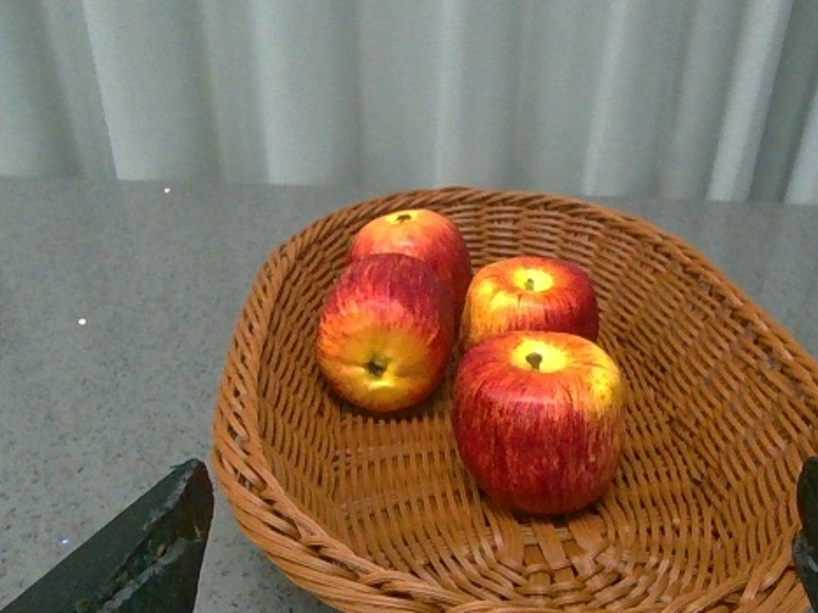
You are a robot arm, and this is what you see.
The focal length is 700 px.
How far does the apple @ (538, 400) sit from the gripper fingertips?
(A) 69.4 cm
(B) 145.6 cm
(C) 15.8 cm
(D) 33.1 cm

C

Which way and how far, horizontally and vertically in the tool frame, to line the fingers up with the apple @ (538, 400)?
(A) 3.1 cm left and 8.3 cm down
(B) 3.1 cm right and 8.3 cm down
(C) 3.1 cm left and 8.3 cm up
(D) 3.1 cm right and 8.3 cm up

B

